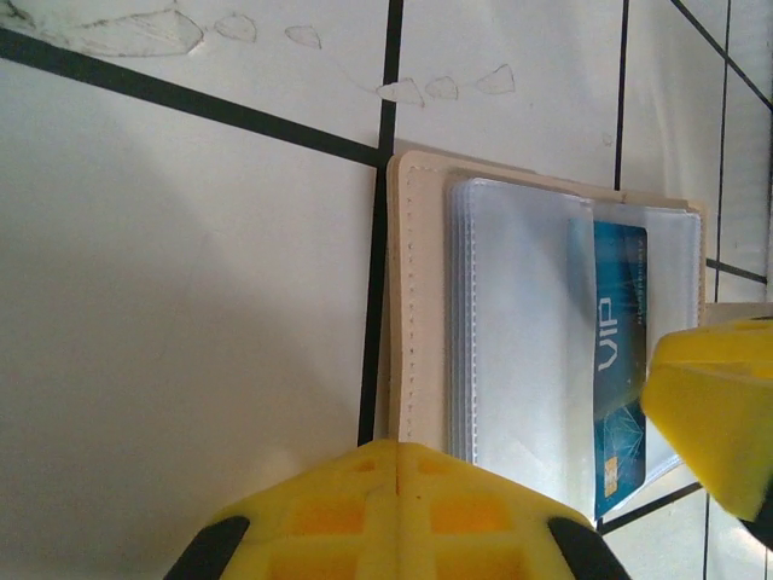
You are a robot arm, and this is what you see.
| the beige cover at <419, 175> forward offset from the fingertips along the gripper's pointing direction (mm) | 32 |
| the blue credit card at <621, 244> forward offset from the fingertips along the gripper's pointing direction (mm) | 66 |
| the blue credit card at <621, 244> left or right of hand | right |
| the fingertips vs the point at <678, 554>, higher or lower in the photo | higher |
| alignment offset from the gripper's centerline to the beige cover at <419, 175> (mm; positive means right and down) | (+6, -50) |
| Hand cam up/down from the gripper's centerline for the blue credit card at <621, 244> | up |
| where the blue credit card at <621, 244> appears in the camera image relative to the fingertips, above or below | above |
